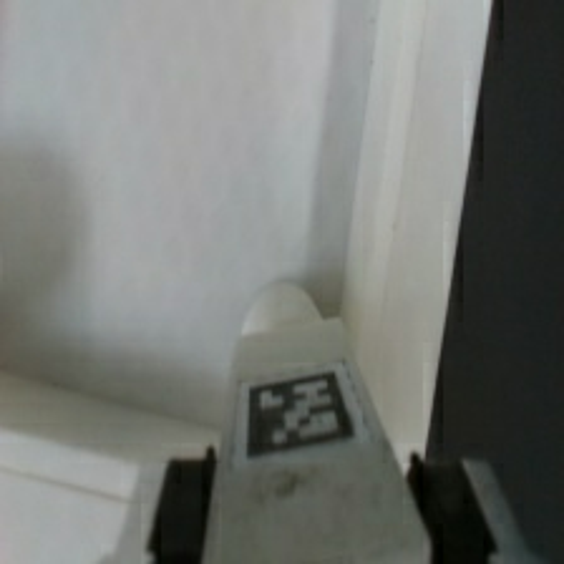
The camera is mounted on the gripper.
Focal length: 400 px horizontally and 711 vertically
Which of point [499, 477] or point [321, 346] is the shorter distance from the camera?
point [321, 346]
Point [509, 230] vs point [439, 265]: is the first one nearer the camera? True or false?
False
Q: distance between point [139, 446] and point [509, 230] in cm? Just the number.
14.4
